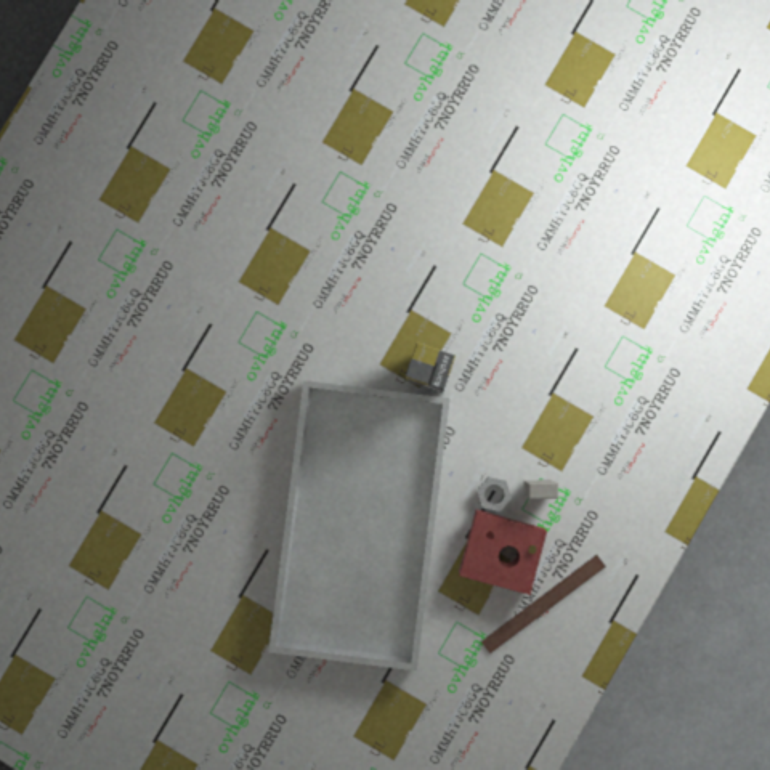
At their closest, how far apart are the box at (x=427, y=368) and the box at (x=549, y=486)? 0.124m
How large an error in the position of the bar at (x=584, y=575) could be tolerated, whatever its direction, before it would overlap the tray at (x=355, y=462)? 0.063m
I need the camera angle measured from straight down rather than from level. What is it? 4°
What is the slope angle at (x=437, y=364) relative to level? 0°
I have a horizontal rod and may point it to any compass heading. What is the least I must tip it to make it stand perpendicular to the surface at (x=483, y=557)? 90°
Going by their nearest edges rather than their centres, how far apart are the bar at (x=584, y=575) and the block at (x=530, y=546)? 0.014m
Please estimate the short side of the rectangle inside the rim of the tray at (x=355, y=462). 0.139m
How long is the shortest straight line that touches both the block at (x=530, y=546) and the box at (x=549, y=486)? 0.028m
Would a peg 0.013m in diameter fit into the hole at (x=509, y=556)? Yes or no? yes
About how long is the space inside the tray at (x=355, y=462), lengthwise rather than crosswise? 0.266m
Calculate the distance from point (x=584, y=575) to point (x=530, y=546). 0.078m
